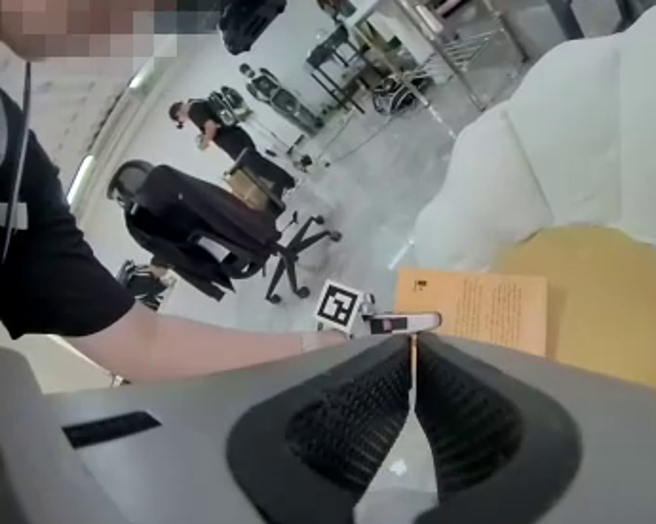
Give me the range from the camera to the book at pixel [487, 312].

around 42 cm

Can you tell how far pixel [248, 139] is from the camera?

around 312 cm

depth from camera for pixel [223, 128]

around 292 cm

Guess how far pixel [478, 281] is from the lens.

around 43 cm

